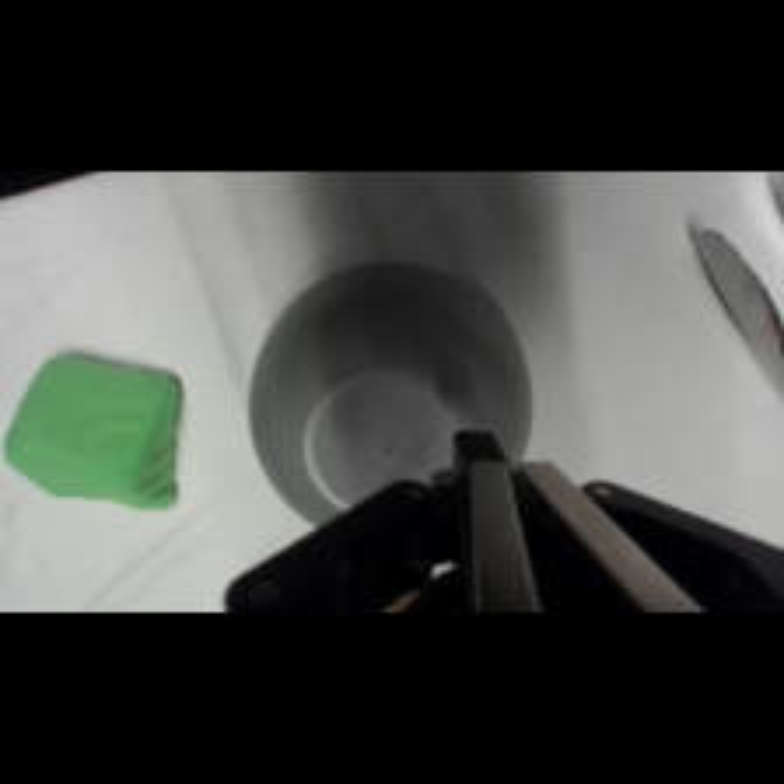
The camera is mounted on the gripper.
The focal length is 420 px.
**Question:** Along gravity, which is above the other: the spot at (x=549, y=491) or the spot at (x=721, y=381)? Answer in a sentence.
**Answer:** It's the spot at (x=549, y=491).

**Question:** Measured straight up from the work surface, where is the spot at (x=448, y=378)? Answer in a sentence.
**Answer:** Its height is 62 mm.

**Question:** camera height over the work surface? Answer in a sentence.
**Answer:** It's 257 mm up.

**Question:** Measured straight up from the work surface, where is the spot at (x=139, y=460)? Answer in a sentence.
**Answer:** It's 36 mm up.

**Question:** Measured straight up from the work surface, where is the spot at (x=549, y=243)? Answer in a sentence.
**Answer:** It's 0 mm up.

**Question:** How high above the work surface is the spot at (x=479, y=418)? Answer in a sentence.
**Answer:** It's 60 mm up.

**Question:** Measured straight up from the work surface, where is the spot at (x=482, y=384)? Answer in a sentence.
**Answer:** Its height is 55 mm.

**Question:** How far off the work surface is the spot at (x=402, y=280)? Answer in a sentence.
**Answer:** Its height is 22 mm.

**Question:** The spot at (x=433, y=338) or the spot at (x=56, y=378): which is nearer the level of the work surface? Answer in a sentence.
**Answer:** The spot at (x=56, y=378) is lower.

